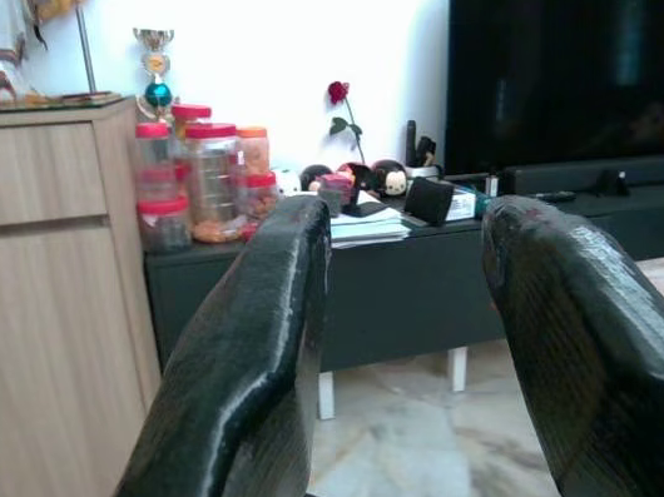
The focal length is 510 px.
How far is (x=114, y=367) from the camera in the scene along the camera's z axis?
91.1 cm

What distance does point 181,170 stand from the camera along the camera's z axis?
1.120m

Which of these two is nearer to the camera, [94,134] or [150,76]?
[94,134]

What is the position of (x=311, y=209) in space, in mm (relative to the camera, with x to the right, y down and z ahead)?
(-4, -7, 85)

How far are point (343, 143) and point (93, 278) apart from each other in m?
0.838

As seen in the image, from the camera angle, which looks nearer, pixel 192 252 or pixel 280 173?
pixel 192 252

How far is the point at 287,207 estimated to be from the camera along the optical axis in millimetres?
89

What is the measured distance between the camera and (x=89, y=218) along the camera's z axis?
82.8 centimetres

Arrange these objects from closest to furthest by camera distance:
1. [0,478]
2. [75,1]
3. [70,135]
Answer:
[70,135] → [0,478] → [75,1]

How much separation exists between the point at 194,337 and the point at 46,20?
140.1 cm

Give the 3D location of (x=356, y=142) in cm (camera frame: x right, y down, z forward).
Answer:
(6.9, -31.6, 148.1)

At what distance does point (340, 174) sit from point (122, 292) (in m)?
0.544

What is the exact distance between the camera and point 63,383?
898mm

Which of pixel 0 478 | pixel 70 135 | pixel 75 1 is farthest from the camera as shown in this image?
pixel 75 1

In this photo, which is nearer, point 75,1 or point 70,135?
point 70,135

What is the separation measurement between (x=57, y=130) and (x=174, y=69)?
23.57 inches

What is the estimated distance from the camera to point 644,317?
0.061 m

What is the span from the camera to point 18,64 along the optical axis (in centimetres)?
101.6

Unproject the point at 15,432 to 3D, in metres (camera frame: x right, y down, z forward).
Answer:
(-0.554, 0.322, 0.904)

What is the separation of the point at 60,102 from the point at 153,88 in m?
0.411

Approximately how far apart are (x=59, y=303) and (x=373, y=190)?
844 mm

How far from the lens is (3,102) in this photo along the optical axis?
37.19 inches

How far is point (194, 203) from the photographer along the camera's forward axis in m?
1.131
